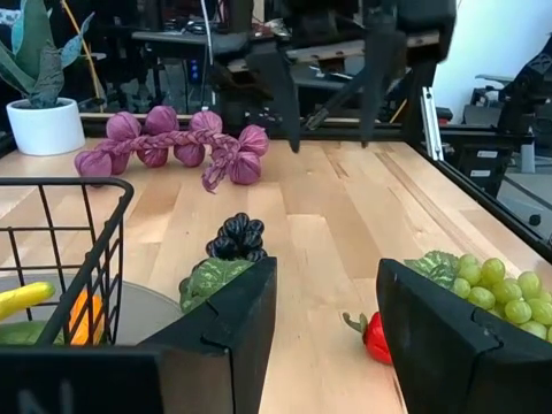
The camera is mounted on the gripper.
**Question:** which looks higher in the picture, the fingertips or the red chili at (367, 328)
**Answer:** The fingertips are higher in the picture.

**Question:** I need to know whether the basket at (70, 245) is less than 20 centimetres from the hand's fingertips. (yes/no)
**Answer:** No

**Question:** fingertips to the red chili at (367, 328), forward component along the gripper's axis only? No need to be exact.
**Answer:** The red chili at (367, 328) is 15 centimetres ahead.

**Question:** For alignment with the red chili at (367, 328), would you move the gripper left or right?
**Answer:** Pretty sure it's right.

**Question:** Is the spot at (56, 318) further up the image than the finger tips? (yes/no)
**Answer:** No.

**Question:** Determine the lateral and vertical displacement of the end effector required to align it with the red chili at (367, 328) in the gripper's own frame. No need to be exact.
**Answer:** It's 5 centimetres to the right and 13 centimetres down.

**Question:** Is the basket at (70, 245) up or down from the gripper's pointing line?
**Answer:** In gripper coordinates, the vertical direction toward the basket at (70, 245) is down.

